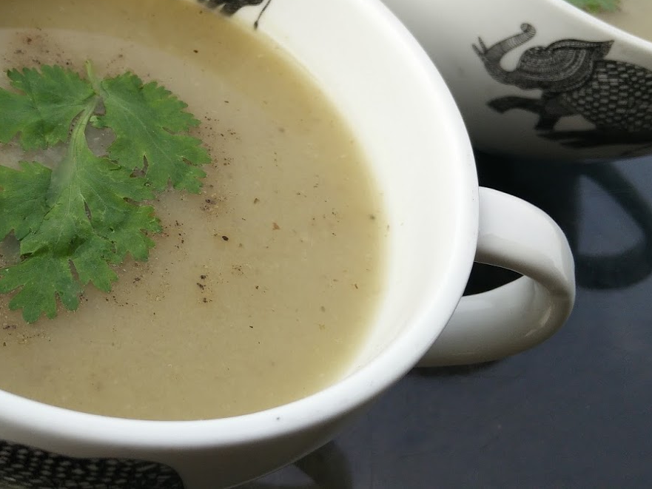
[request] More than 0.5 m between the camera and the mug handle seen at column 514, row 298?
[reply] no
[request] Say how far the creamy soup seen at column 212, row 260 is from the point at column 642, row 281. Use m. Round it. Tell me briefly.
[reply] Approximately 0.11 m.
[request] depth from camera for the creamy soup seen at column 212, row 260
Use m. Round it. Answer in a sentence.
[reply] I'd say 0.21 m.
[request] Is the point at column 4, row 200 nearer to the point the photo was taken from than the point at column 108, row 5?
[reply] yes
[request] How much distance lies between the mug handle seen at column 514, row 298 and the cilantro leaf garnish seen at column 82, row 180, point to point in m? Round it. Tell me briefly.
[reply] About 0.07 m apart.
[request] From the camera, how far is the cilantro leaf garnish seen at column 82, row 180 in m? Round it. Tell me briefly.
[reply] Depth: 0.21 m.
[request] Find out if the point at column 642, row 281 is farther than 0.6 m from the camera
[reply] no
